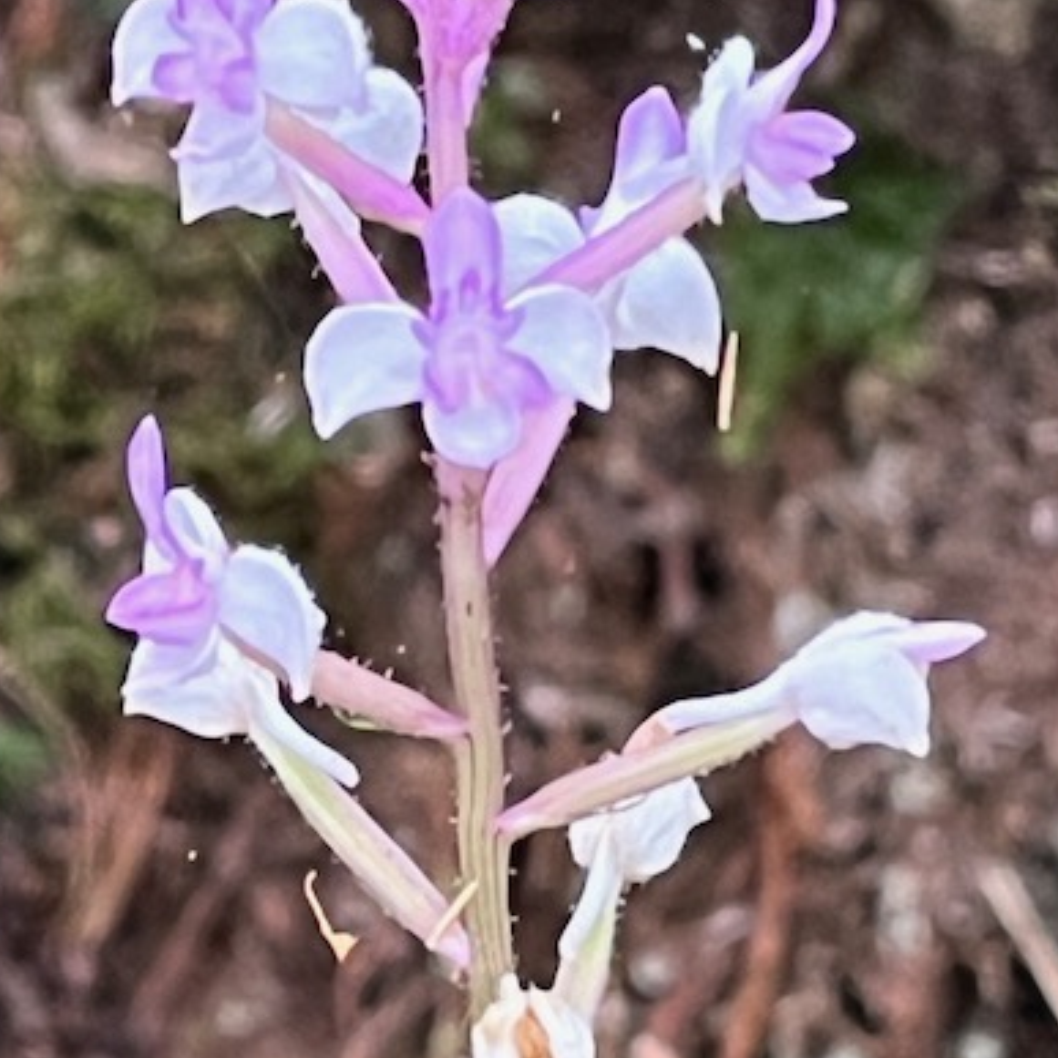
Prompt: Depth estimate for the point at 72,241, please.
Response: ~28.6 centimeters

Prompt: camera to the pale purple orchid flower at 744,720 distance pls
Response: ~17.6 centimeters

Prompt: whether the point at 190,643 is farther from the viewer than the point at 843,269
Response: no

